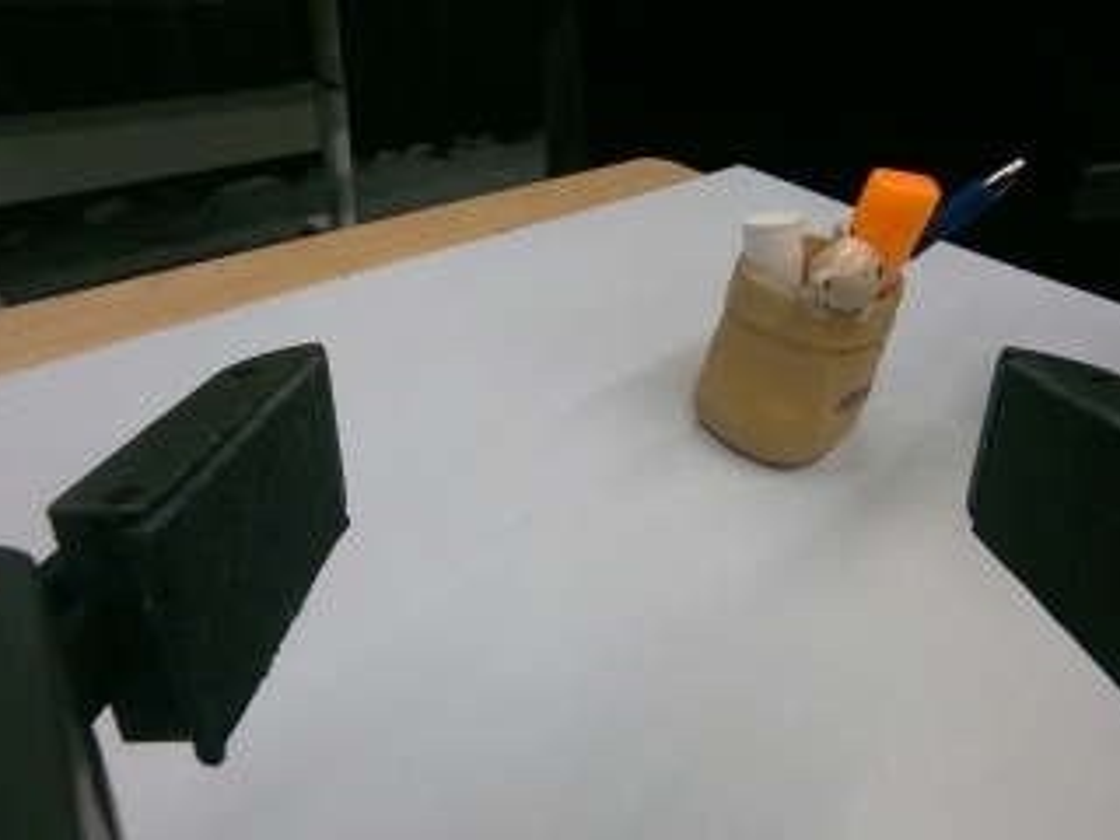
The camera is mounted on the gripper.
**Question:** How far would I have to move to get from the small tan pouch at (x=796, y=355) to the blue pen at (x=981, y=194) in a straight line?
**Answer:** around 100 mm

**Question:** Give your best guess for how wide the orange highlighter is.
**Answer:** around 28 mm

